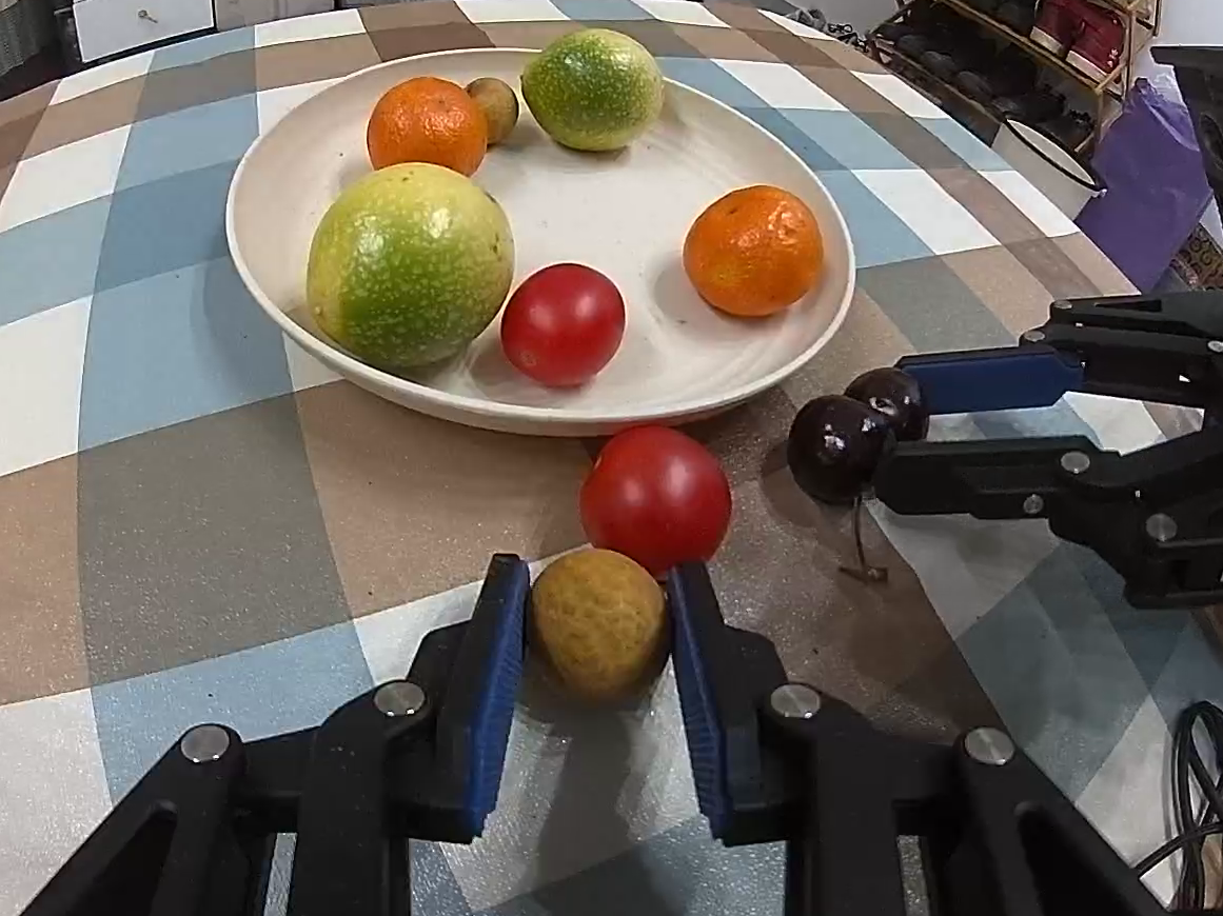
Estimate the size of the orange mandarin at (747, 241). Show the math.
Real size: about 4.6 cm
Endpoints: (716, 200), (794, 304)
Size in pixels = sqrt((794 - 716)^2 + (304 - 200)^2) = 130 px
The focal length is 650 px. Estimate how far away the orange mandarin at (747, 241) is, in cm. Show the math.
Distance = focal length * real size / size in pixels = 650 * 4.6 / 130 = 23.0 cm
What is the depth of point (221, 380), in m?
0.18
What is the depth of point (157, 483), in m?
0.16
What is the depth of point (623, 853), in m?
0.12
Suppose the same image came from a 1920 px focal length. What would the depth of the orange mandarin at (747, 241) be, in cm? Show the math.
Distance = focal length * real size / size in pixels = 1920 * 4.6 / 130 = 67.9 cm
